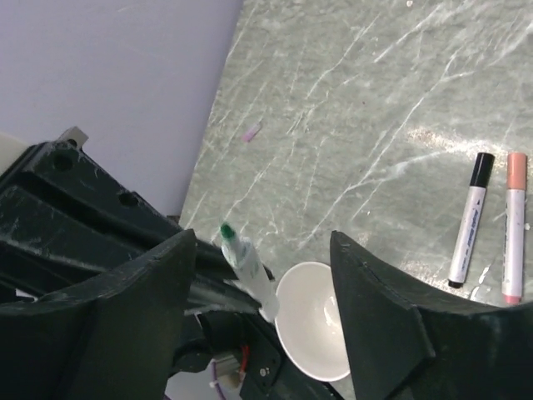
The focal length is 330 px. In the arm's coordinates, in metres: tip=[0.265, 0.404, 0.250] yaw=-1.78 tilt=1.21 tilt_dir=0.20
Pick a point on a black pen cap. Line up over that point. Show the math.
Black pen cap: at (481, 171)
Spot straight below the gripper: (260, 238)
Offset right in the image ≈ 0.034 m
Offset up in the image ≈ 0.063 m
Image right, in the arm's axes = (cos(yaw), sin(yaw)) = (cos(-1.78), sin(-1.78)) = (-0.208, -0.978)
Image up, in the arm's axes = (-sin(yaw), cos(yaw)) = (0.978, -0.208)
Move = offset right * image right + offset up * image up = 0.034 * (-0.208, -0.978) + 0.063 * (0.978, -0.208) = (0.055, -0.046) m
Target = tip + move = (0.265, 0.404) + (0.055, -0.046) = (0.320, 0.358) m
Length of the move = sqrt(0.055^2 + (-0.046)^2) = 0.072 m
Lined up already (within 0.02 m)? 0.072 >= 0.02, so no
